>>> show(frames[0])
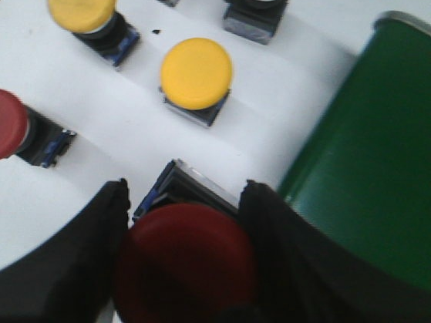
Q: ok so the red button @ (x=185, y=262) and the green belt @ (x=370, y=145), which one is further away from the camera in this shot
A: The green belt.
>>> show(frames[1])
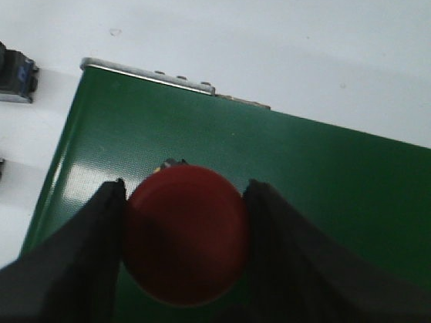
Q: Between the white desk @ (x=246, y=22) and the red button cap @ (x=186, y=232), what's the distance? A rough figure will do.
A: 24 centimeters.
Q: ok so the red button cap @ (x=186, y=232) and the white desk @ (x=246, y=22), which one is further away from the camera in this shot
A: The white desk.
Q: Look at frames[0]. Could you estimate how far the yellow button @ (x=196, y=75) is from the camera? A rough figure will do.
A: 22 centimeters.
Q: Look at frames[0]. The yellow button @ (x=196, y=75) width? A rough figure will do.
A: 4 centimeters.
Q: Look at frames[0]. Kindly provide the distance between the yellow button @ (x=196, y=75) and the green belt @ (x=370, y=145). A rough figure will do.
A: 10 centimeters.
